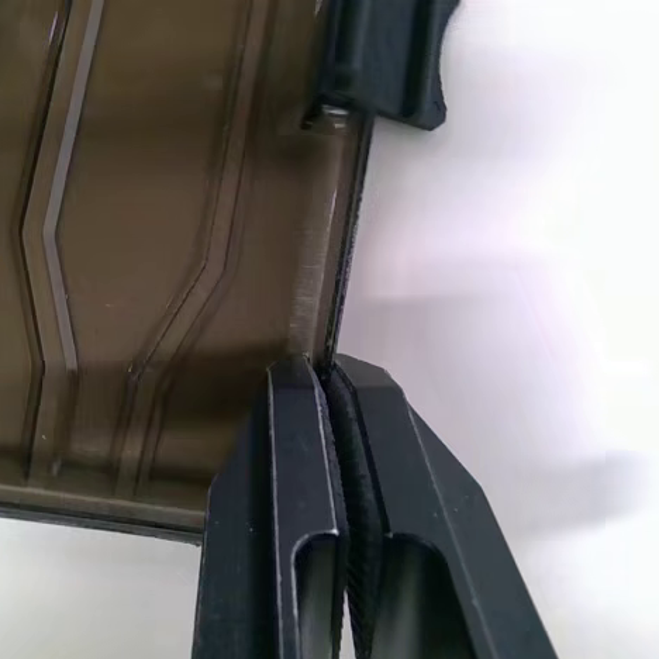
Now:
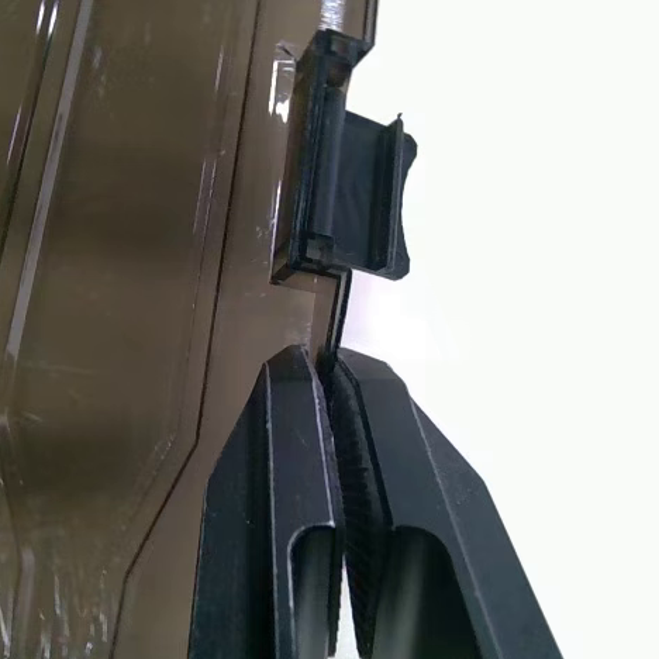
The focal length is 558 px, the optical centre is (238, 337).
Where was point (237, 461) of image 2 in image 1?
on the gripper
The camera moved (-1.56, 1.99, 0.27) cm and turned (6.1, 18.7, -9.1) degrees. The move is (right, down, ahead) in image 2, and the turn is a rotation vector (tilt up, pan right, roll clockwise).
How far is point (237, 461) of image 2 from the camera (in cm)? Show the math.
In image 1: it moves with the camera, so can't triangulate
Estimated depth: about 6.9 cm
